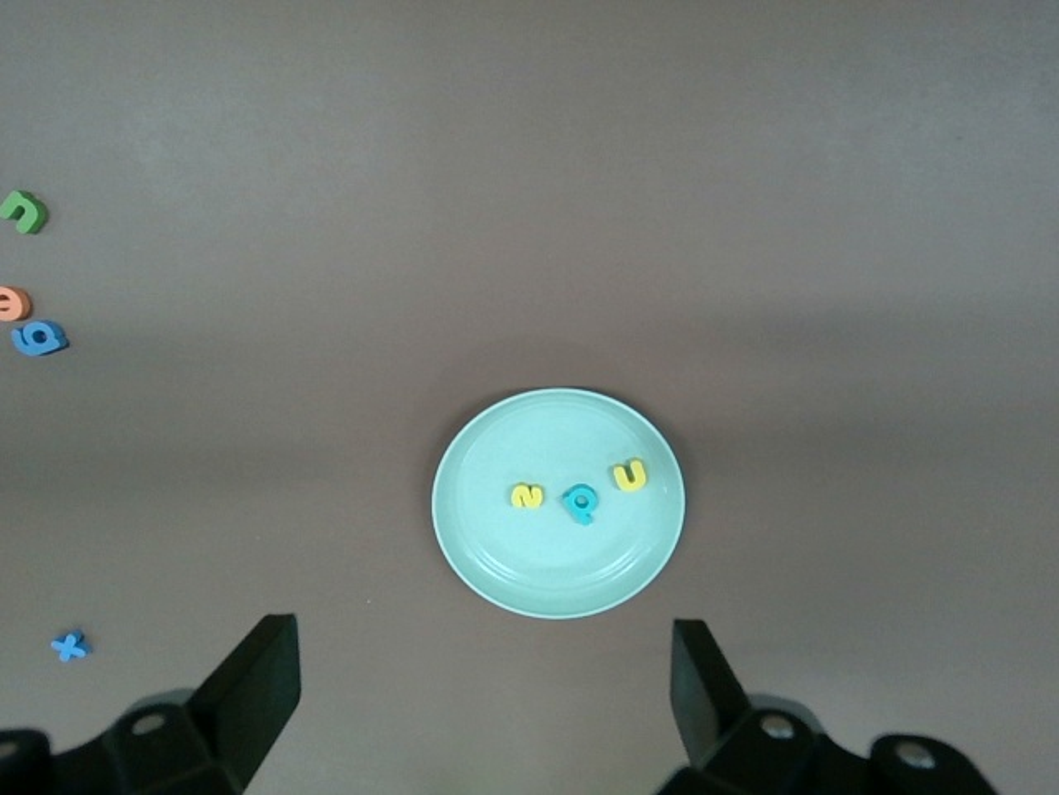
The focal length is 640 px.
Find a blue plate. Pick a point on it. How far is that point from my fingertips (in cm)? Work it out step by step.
Where the fingertips would meet: pixel (491, 633), depth ≈ 16.4 cm
Blue plate: pixel (541, 563), depth ≈ 54.0 cm
Ahead = object depth − fingertip depth = 54.0 − 16.4 = 37.6 cm
Right of the fingertips ≈ 1.8 cm
Down from the fingertips ≈ 7.8 cm
Straight-line distance = √(ahead² + right² + down²) = √(37.6² + 1.8² + 7.8²) = 38.4 cm
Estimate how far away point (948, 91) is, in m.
0.443
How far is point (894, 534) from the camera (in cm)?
53.6
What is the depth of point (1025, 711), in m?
0.585
